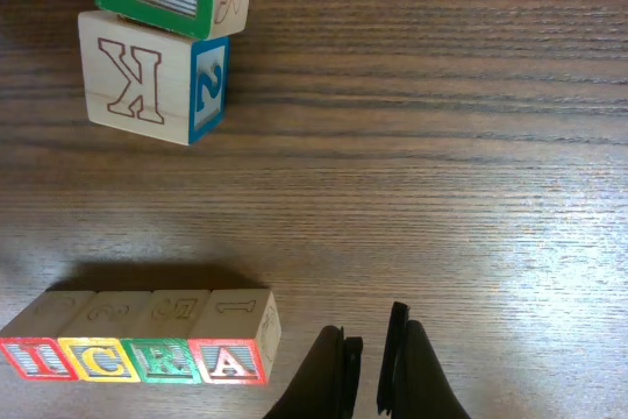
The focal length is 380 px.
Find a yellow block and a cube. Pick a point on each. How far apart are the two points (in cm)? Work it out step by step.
Yellow block: at (90, 350), depth ≈ 16.6 cm
Cube: at (26, 341), depth ≈ 16.5 cm
Gap across the image ≈ 2.8 cm
Depth gap = 16.6 - 16.5 = 0.1 cm
Total distance = √(gap across the image² + depth gap²) = √(2.8² + 0.1²) = 2.8 cm
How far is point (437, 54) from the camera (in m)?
0.124
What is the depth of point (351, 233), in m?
0.161
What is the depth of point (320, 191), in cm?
15.2
